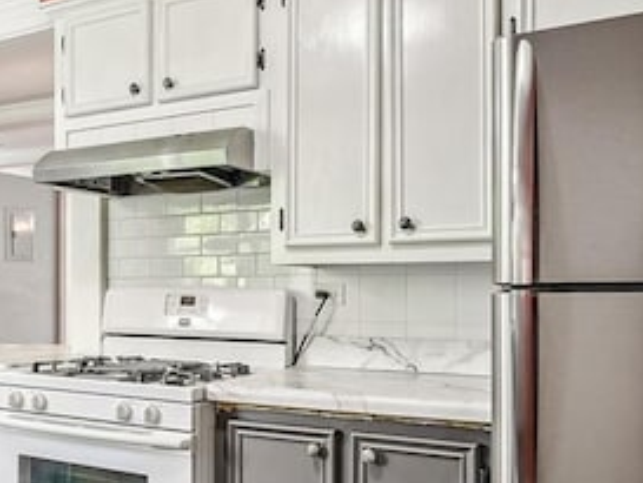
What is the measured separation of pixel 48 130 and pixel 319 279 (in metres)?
3.91

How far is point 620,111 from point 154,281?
2.03m

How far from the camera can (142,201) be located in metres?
2.98

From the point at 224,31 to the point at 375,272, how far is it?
0.98 metres

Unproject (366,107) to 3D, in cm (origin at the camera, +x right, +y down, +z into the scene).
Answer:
(13, -41, 237)

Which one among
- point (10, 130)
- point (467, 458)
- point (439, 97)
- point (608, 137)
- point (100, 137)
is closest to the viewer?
point (608, 137)

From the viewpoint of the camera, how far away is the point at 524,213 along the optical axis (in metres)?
1.35

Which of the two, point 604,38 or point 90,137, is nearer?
point 604,38

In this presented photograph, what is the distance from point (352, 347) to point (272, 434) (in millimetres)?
654

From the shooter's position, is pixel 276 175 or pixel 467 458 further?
pixel 276 175

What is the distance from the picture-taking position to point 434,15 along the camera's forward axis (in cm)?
230

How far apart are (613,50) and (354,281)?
144 cm

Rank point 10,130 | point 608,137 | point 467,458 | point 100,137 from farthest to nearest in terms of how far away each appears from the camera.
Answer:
point 10,130, point 100,137, point 467,458, point 608,137

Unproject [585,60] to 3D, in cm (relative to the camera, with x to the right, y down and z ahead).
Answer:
(43, -30, 134)

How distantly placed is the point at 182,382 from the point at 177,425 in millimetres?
140

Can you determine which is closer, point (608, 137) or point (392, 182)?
point (608, 137)

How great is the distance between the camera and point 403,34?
2330mm

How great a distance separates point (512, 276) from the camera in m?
1.36

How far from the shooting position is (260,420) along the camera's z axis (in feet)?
6.66

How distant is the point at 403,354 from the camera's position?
2.51 metres

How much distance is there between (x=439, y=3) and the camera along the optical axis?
7.53ft

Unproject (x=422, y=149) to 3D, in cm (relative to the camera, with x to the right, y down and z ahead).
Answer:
(29, -27, 229)

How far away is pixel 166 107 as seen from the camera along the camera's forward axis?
2.66 meters
